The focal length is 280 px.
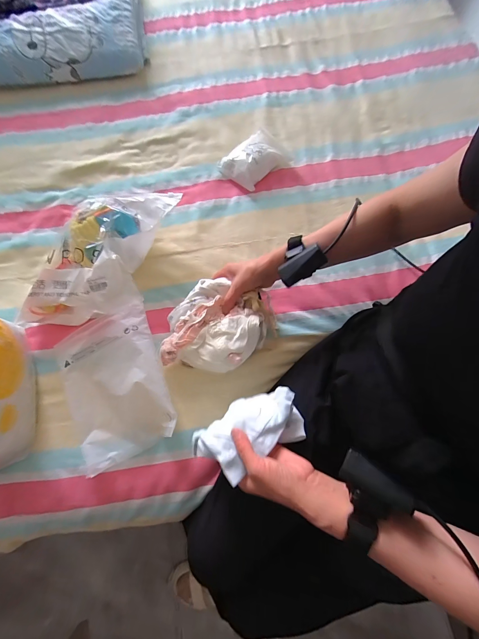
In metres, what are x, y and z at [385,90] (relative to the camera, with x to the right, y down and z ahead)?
(0.361, -0.574, 0.728)

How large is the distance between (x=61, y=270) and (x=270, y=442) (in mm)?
460

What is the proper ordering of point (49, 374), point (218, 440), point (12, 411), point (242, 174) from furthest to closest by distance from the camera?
1. point (242, 174)
2. point (49, 374)
3. point (12, 411)
4. point (218, 440)

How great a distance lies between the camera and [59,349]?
1.686ft

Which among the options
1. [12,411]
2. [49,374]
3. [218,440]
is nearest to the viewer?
[218,440]

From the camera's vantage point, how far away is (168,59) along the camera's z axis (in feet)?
2.442

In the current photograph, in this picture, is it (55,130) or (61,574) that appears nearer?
(55,130)

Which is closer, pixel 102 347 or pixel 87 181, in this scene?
pixel 102 347

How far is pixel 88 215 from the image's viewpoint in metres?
0.525

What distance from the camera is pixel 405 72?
0.756 meters

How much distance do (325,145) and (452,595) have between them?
2.544ft

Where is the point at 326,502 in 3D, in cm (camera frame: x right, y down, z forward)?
(9.2, 19.9, 30.8)

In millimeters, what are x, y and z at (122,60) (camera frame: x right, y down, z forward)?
(-301, -655, 693)

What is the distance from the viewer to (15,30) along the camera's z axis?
66.3 centimetres

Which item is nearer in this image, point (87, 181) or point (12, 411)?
point (12, 411)

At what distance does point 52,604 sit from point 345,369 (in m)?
1.028

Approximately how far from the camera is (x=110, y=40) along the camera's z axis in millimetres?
688

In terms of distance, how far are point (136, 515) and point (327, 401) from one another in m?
0.390

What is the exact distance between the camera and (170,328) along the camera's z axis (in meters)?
0.521

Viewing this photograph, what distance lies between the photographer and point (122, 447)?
1.548 feet

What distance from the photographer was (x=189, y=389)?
1.640 ft

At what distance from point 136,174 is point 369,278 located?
0.577 meters

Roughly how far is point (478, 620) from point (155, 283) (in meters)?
0.599
